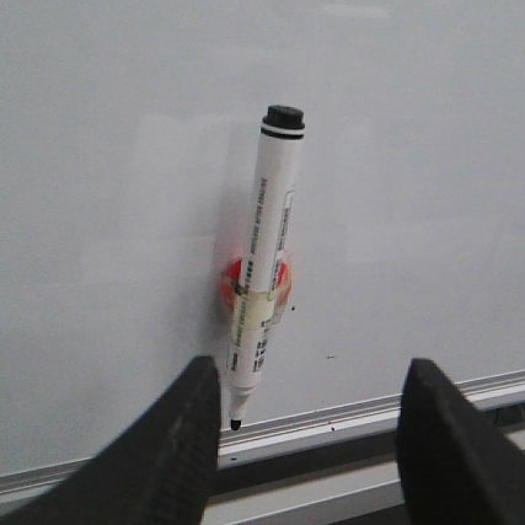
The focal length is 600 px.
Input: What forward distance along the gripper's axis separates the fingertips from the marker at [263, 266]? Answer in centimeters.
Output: To be level with the marker at [263, 266], the gripper must still advance 10.9 cm.
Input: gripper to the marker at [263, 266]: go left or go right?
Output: Relative to the end effector, the marker at [263, 266] falls on the left.
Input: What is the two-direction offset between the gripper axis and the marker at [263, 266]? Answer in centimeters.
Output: The sideways and vertical offset from the gripper's axis to the marker at [263, 266] is 1.7 cm to the left and 2.1 cm down.
